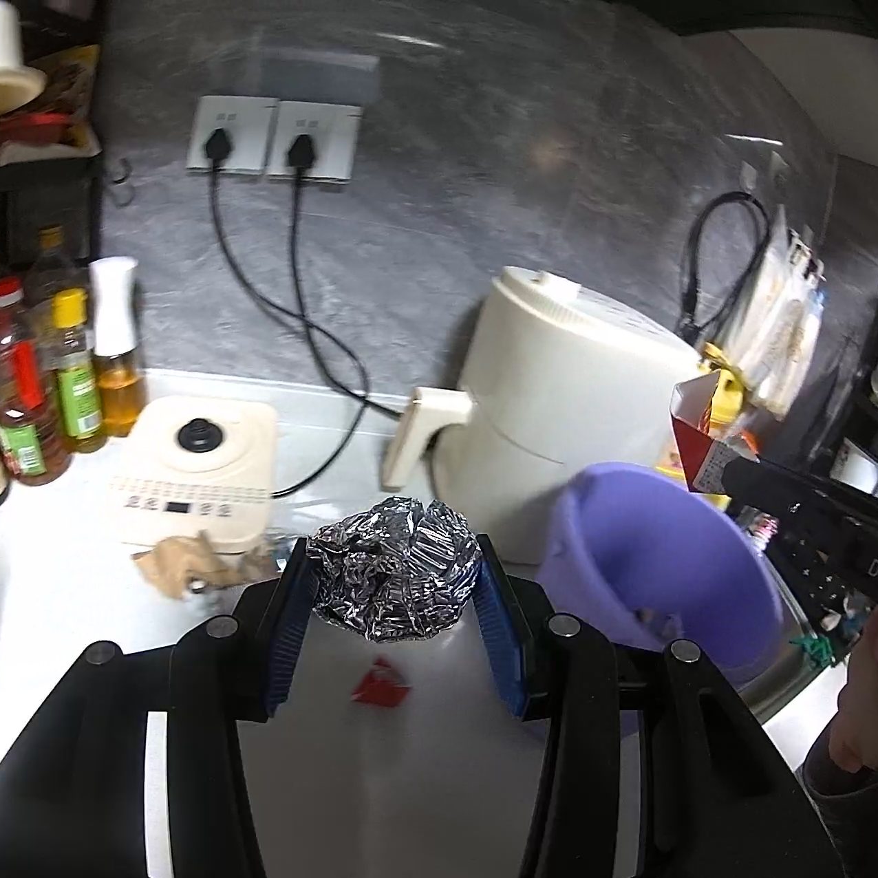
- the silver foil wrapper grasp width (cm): 4.3
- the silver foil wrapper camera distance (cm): 10.4
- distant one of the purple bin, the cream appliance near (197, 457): cream appliance
